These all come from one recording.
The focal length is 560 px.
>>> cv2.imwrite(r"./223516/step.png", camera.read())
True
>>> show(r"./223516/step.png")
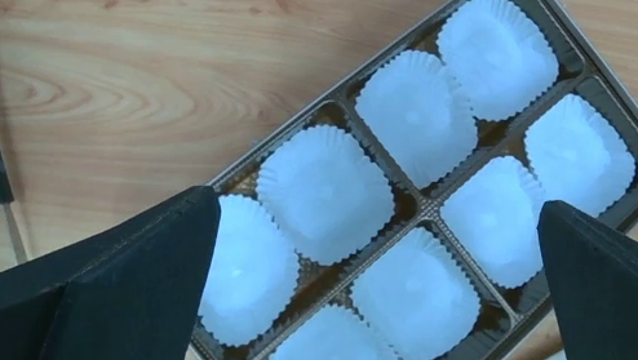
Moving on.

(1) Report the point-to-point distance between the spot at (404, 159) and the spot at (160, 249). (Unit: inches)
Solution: Approximately 11.4 in.
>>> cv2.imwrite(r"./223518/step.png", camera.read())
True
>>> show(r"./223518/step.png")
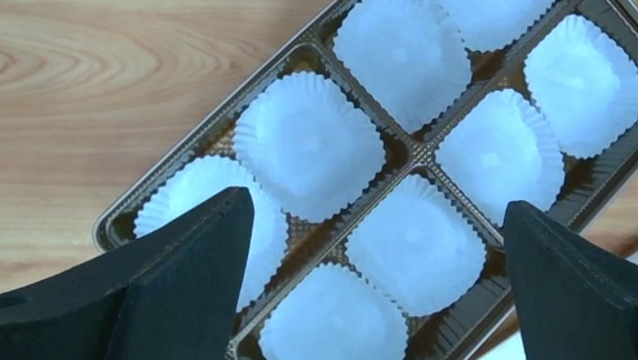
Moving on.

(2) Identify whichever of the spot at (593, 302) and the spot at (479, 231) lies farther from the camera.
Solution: The spot at (479, 231) sits farther back.
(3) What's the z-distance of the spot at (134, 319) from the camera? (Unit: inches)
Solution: The spot at (134, 319) sits about 3.3 in away.
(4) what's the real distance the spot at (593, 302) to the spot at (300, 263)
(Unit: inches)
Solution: It comes to 10.3 in.
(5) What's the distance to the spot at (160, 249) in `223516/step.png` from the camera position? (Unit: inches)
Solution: Estimated at 4.7 in.
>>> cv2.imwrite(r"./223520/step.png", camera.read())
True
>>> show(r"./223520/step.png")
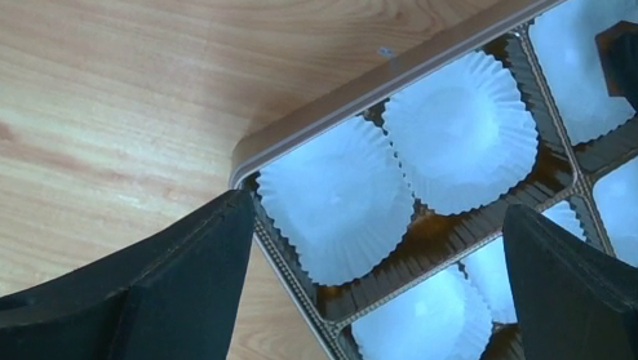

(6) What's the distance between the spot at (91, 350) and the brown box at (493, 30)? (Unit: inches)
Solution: It comes to 9.0 in.
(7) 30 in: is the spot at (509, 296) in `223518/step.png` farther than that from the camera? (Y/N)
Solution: N.
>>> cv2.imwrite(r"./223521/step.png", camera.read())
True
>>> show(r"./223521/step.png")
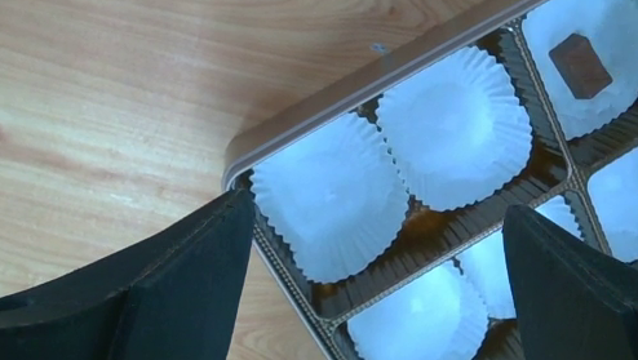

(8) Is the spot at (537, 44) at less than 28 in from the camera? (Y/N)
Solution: Y.
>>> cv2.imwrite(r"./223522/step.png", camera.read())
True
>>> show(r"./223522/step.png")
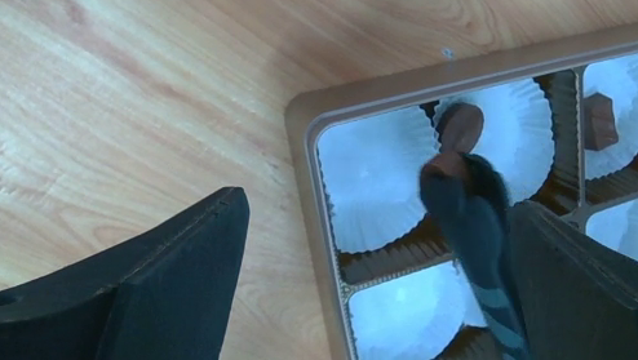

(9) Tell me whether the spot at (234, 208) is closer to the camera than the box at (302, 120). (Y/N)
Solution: Y.
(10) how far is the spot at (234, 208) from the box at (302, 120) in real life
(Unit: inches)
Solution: The distance is about 5.6 in.
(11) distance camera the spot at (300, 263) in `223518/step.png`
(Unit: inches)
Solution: Close to 13.4 in.
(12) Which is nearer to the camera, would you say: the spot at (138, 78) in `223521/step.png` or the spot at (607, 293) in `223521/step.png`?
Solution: The spot at (607, 293) in `223521/step.png` is the nearer one.
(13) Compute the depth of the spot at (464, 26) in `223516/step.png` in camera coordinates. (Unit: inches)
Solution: Maybe 15.6 in.
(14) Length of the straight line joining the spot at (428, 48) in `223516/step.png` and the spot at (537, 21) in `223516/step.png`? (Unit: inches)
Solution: They're about 3.2 in apart.
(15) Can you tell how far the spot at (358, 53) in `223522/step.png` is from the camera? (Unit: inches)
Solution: Approximately 12.2 in.
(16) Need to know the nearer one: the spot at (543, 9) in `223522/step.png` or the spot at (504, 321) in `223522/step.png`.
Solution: The spot at (504, 321) in `223522/step.png` is closer.
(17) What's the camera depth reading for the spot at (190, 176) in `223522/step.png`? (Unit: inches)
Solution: Its depth is about 12.3 in.
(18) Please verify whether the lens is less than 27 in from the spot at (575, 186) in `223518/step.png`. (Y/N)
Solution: Y.
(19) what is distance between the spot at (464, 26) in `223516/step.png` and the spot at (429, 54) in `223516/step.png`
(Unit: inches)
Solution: Close to 1.5 in.
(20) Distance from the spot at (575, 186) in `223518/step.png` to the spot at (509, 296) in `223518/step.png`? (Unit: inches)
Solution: Looks like 3.5 in.
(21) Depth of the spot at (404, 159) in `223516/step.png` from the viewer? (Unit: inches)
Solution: 15.4 in, roughly.
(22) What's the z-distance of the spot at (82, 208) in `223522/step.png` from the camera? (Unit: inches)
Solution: Close to 12.0 in.
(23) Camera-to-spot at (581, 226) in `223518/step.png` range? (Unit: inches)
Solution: The camera is 12.7 in from the spot at (581, 226) in `223518/step.png`.
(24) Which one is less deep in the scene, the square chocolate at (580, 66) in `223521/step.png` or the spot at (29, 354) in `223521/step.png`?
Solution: Looks like the spot at (29, 354) in `223521/step.png`.
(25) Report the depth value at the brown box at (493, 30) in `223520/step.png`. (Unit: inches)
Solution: I'd estimate 9.9 in.
